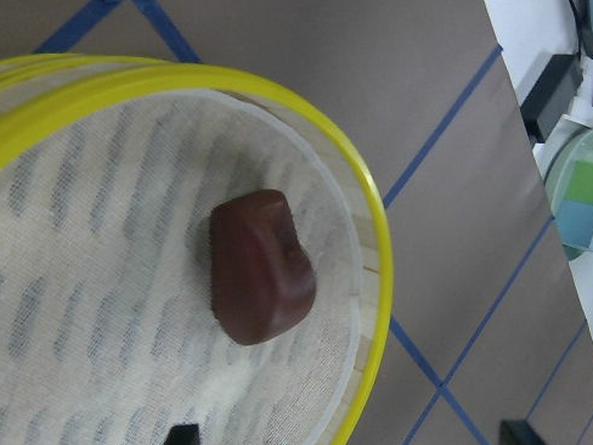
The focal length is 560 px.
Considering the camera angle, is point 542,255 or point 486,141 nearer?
point 486,141

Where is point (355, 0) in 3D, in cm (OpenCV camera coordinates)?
(3.9, -14.7, 37.6)

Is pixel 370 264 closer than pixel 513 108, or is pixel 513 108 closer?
pixel 370 264

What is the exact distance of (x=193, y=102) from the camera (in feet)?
0.702

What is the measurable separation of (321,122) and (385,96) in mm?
206

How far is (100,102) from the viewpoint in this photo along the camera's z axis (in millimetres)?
165

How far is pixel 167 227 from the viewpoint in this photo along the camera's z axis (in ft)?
0.751

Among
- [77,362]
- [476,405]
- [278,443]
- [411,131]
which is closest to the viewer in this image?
[77,362]

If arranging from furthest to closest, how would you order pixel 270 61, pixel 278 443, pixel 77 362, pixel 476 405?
pixel 476 405
pixel 270 61
pixel 278 443
pixel 77 362

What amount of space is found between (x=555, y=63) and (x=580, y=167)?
0.170 metres

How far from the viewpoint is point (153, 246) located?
8.94 inches

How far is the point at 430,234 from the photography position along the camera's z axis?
0.494 m

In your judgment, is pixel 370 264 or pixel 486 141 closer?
pixel 370 264

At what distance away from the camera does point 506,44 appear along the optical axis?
0.611 meters

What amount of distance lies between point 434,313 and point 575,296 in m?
0.311

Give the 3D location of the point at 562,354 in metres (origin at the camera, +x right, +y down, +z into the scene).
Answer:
(0.361, 0.179, 0.753)

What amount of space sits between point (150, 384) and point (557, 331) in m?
0.632

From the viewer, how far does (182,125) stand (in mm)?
220

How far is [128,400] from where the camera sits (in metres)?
0.237

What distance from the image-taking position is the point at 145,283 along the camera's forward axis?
0.751 feet

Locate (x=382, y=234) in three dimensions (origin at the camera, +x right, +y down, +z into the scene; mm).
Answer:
(41, 5, 265)

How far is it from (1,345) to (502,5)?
0.571m

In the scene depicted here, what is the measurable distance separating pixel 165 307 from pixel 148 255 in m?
0.025
